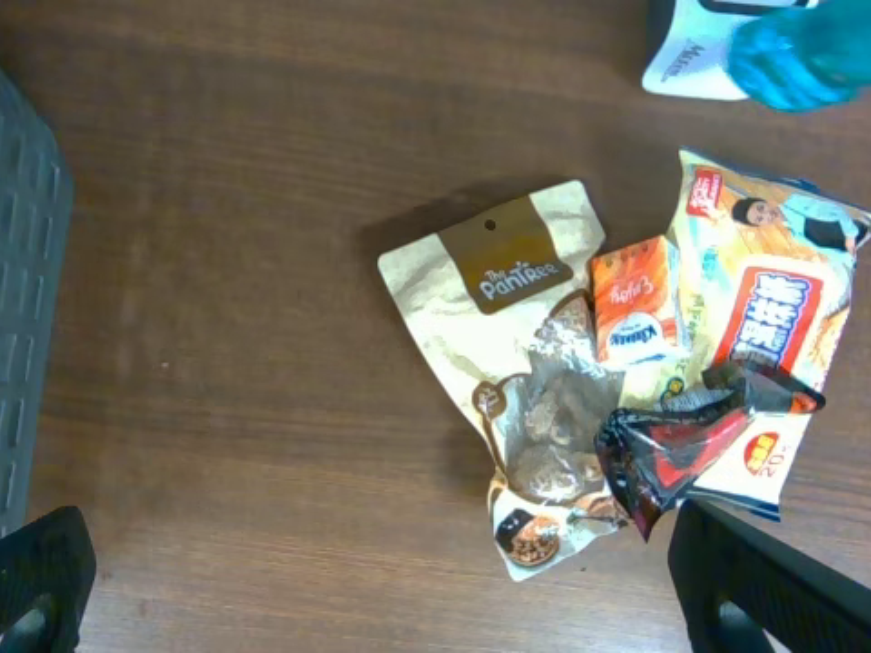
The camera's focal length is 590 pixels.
(1) Which is nearer the left edge of the frame, the orange packet at (637, 303) or the bottle at (839, 44)?
Solution: The orange packet.
(2) Turn this photo 90° to the right: does the scanner at (690, 53) end up below or above the tan pouch at (503, 272)?
Solution: Below.
(3) Say someone nudges the bottle at (839, 44) straight toward the middle of the picture. Would it slide left or right?
Solution: Left.
(4) Would tapping the black-red wrapper at (675, 452) from the right move it closer to the middle of the image?
Solution: Yes.
